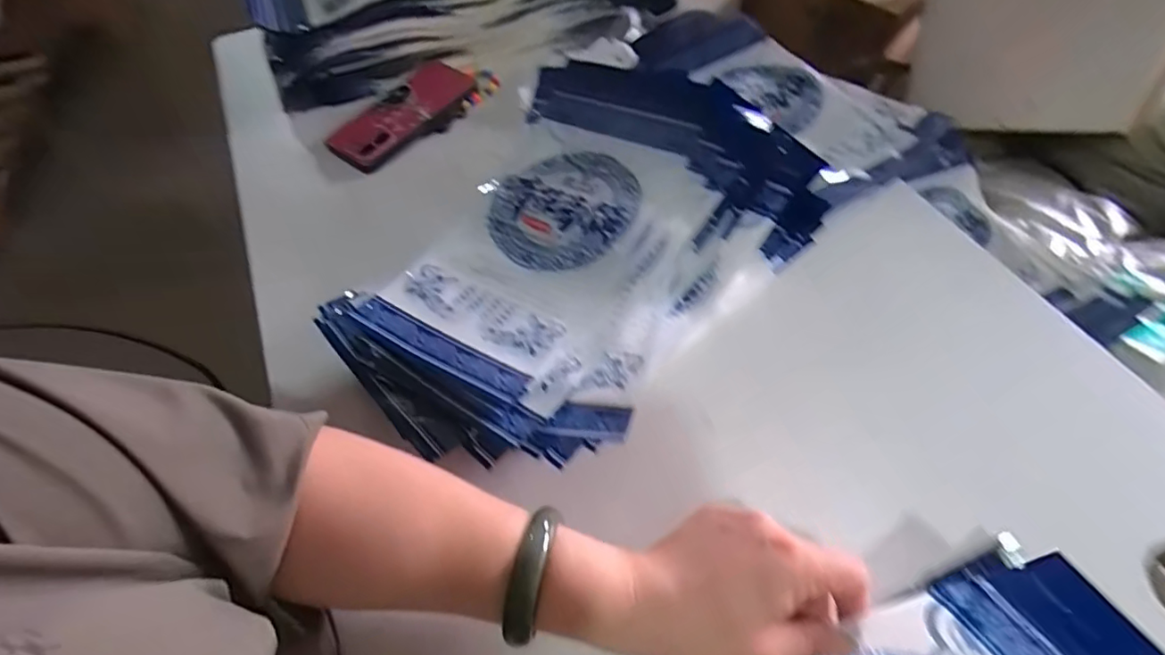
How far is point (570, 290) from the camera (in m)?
0.41
